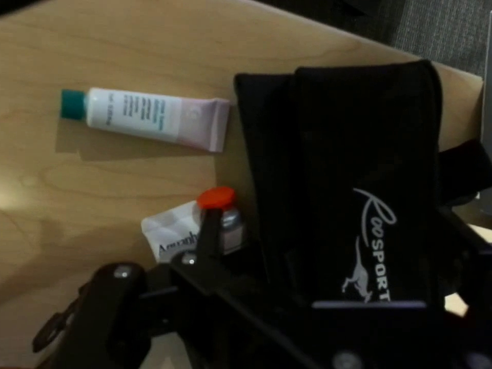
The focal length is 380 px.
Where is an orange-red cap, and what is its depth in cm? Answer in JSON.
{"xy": [217, 197], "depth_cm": 17.3}
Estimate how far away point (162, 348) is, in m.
0.190
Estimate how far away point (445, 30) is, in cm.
111.7
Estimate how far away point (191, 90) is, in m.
0.170
